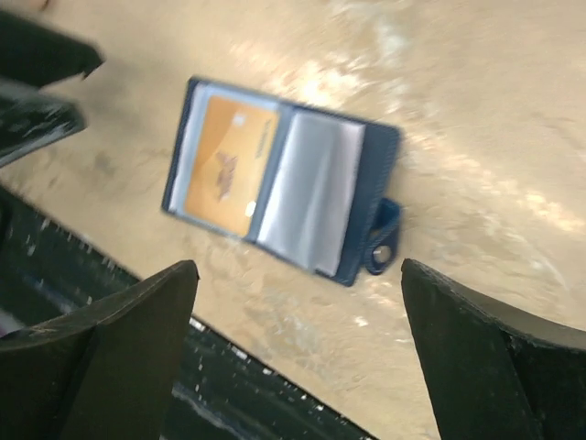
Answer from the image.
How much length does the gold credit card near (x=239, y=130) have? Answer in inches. 3.3 inches
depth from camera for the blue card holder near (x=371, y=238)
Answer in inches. 8.6 inches
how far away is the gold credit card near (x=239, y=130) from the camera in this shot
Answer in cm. 23.9 centimeters
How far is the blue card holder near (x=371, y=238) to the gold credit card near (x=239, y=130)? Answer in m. 0.111 meters
